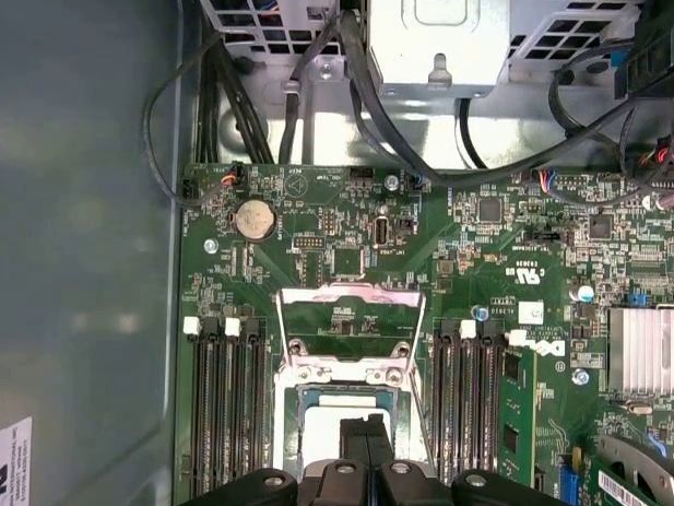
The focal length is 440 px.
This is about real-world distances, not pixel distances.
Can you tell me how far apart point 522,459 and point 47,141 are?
8.78 inches

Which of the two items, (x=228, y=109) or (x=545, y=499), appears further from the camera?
(x=228, y=109)

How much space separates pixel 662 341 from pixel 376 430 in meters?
0.166

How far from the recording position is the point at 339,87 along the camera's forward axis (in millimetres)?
246

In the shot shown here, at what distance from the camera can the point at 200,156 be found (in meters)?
0.243

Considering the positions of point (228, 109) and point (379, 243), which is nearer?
point (379, 243)

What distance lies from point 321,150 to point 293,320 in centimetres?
9.6

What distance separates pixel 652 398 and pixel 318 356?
0.572 feet

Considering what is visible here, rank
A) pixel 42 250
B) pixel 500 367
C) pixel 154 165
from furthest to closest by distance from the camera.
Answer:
pixel 500 367
pixel 154 165
pixel 42 250

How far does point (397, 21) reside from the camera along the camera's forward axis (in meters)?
0.149

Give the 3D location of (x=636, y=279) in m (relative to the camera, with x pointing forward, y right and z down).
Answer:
(0.224, 0.157, 0.014)

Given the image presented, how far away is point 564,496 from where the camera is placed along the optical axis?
8.50 inches

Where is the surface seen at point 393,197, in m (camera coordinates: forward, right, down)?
(0.228, 0.030, -0.029)

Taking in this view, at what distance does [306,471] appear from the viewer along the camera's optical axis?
11.0 cm

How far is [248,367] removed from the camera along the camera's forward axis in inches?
8.85

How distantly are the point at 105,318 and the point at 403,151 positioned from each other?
0.136 meters

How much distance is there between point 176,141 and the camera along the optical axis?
0.225 meters

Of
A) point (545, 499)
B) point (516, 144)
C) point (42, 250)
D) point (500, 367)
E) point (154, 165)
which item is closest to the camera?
point (545, 499)

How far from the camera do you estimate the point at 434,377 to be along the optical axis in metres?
0.220

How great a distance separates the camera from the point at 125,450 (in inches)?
7.10

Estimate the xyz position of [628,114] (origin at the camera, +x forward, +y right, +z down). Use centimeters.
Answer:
(22.3, 15.1, -7.2)

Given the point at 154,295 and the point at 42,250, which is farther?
the point at 154,295

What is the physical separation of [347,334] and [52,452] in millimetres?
133
